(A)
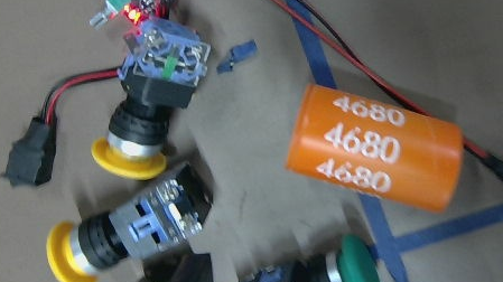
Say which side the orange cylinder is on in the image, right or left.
right
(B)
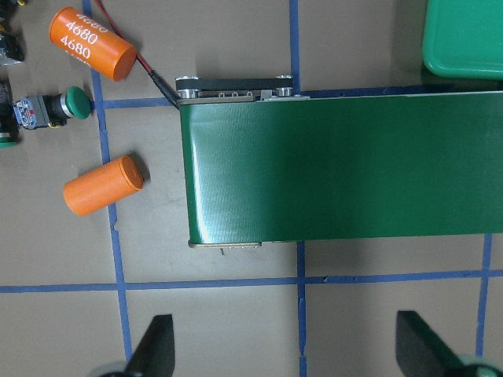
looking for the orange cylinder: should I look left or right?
left
